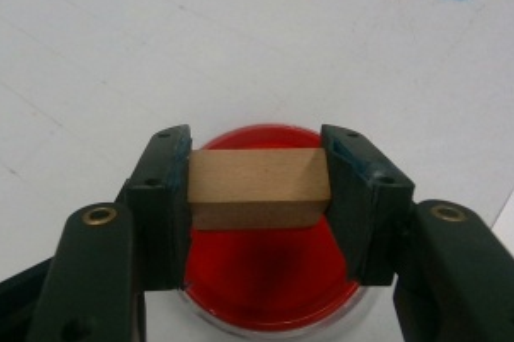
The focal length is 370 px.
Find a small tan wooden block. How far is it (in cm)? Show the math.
Location: (256, 188)
Endpoints: (258, 148), (260, 228)
Size in pixels = √((260 − 258)² + (228 − 148)²) = 80 px
Physical size ≈ 2.0 cm
Distance from the camera = focal length × physical size / size in pixels = 370 × 2.0 / 80 = 9.2 cm
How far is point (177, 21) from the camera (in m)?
0.196
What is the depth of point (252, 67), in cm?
17.7
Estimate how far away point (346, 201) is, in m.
0.080
